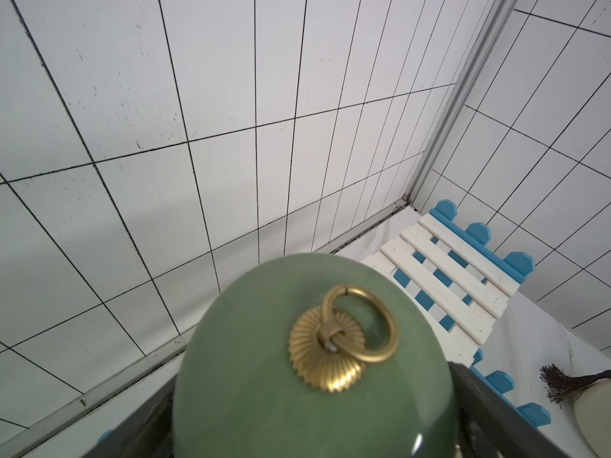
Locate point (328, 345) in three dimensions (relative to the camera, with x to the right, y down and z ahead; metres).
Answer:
(0.006, 0.028, 0.066)

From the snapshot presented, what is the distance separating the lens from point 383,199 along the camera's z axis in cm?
65.6

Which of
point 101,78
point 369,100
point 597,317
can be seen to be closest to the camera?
point 101,78

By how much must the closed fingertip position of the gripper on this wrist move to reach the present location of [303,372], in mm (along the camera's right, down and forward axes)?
(-4, -17, -32)

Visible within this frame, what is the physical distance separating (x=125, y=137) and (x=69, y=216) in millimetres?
80

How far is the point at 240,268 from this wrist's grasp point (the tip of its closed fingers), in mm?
356

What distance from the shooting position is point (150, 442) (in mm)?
73

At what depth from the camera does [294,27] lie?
245mm

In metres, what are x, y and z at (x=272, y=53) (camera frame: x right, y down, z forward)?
(-0.030, -0.155, 0.244)

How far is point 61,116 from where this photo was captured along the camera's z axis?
180 mm

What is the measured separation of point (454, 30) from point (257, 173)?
0.399m

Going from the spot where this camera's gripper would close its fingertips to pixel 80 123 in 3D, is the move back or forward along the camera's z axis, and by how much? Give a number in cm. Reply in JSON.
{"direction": "forward", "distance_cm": 9.3}

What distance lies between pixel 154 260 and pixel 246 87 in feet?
0.691

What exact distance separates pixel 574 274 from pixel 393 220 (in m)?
0.380

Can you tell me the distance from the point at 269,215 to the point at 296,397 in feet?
1.145

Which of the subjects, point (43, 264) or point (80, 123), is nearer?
point (80, 123)

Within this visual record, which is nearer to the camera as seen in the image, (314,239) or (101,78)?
(101,78)

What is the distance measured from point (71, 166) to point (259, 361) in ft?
0.738

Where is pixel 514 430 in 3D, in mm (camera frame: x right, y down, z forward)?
(51, 46, 60)

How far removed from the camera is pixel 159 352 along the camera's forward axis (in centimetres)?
40.1

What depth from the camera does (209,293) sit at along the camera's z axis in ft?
1.333

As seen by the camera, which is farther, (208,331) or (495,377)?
(495,377)

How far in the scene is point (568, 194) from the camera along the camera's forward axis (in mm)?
464

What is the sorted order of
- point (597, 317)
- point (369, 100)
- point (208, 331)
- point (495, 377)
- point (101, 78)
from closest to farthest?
point (208, 331)
point (101, 78)
point (495, 377)
point (369, 100)
point (597, 317)

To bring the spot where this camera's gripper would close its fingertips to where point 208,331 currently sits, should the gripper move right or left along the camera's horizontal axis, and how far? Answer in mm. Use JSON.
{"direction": "left", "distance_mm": 31}

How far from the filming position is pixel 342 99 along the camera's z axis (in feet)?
1.171

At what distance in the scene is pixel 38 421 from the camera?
332mm
